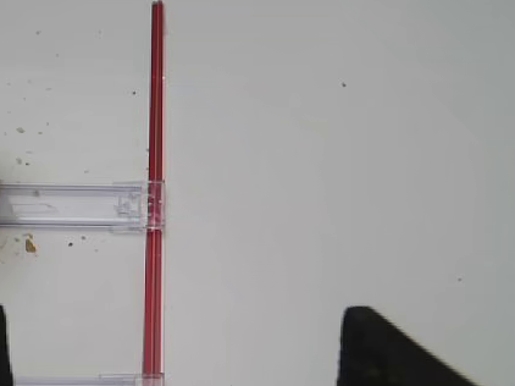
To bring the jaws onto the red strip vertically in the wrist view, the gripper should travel 145 mm down.
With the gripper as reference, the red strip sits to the left.
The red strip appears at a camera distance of 344 mm.
